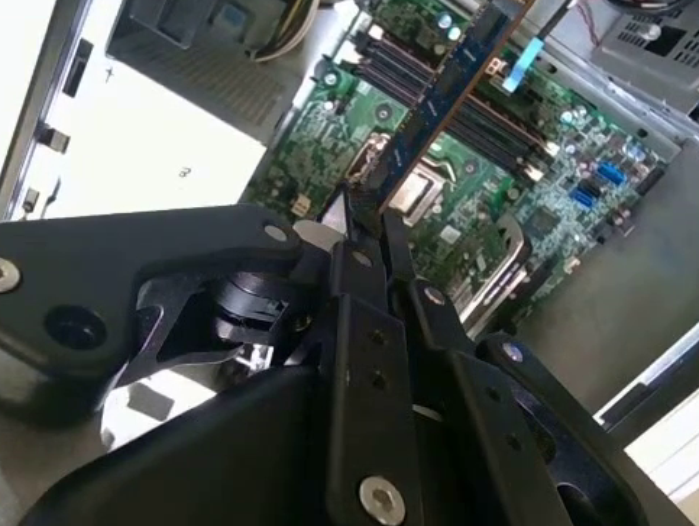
Need depth of the ram at pixel (465,65) from the camera. No need to be exact.
Answer:
Maybe 15 centimeters.
The point at (544,74) or the point at (274,512): which one is nearer the camera?
Answer:
The nearer one is the point at (274,512).
Is the green motherboard at pixel (566,190) more than 17 centimeters from where the picture was taken?
Answer:
Yes
